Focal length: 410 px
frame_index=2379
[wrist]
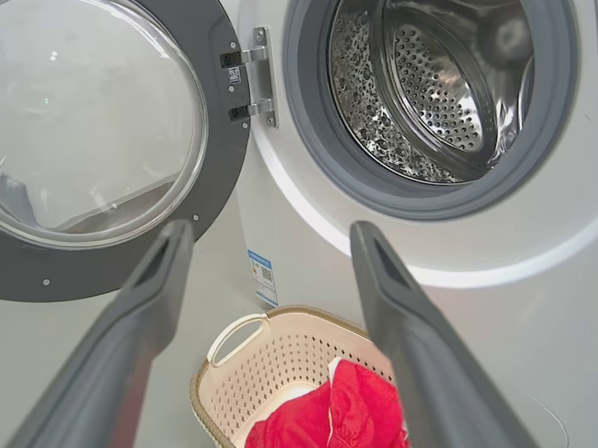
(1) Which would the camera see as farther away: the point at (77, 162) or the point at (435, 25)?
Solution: The point at (435, 25).
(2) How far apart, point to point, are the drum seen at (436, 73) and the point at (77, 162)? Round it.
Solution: Around 58 centimetres.
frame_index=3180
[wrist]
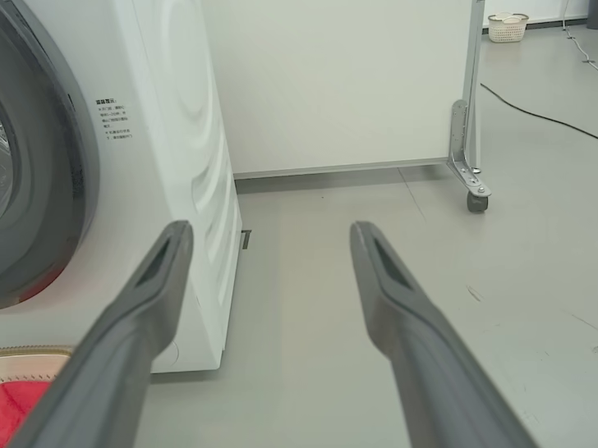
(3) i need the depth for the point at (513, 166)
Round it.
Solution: Around 112 centimetres.
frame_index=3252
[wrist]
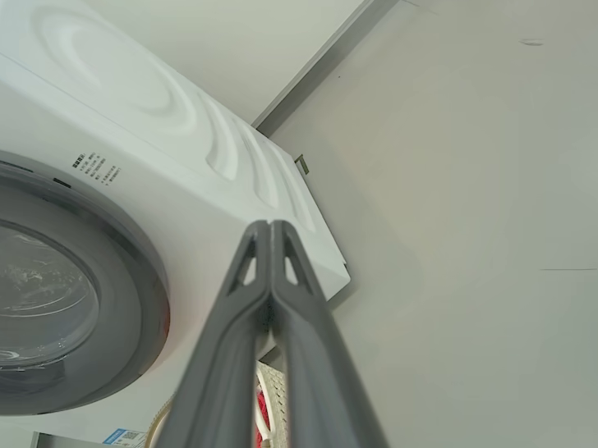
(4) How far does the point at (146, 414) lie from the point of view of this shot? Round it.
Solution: Around 69 centimetres.
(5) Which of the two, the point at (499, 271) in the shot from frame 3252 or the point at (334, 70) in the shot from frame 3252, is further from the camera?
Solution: The point at (334, 70) in the shot from frame 3252.
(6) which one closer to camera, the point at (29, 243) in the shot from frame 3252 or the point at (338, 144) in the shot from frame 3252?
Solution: The point at (29, 243) in the shot from frame 3252.
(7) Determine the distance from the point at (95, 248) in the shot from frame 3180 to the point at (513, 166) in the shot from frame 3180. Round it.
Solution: Around 106 centimetres.
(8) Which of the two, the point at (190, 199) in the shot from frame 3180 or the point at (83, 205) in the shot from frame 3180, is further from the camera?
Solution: The point at (190, 199) in the shot from frame 3180.
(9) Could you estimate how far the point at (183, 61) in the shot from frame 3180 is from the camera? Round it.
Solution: Around 54 centimetres.
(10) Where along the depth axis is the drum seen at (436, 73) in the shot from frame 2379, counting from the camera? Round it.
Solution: Around 70 centimetres.
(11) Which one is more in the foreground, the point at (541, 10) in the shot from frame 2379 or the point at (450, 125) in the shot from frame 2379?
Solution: The point at (541, 10) in the shot from frame 2379.
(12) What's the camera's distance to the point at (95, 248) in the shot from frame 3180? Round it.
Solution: Around 47 centimetres.
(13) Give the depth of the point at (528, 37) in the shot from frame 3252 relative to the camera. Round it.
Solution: Around 64 centimetres.
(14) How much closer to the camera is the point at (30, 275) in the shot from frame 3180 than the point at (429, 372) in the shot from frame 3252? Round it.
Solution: 7 centimetres.
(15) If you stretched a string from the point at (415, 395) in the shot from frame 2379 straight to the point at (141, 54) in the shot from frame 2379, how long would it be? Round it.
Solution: Around 43 centimetres.
